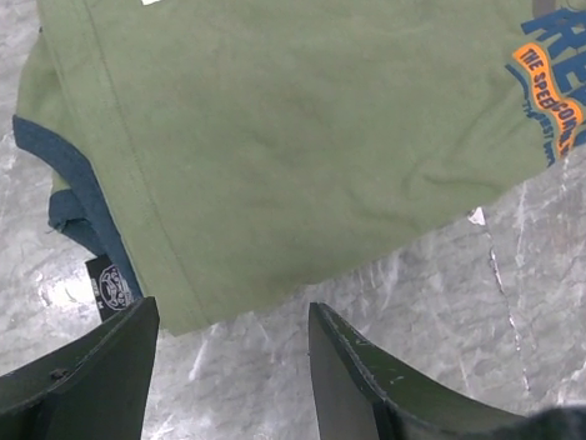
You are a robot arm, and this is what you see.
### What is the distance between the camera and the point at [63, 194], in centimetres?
About 25.9 cm.

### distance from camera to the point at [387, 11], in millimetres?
I'd estimate 293 mm.

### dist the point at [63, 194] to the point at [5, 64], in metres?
I'd say 0.091 m.

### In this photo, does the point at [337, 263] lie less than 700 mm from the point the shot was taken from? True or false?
True.

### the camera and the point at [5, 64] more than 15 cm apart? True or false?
True.

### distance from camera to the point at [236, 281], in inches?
Estimated at 10.5 in.

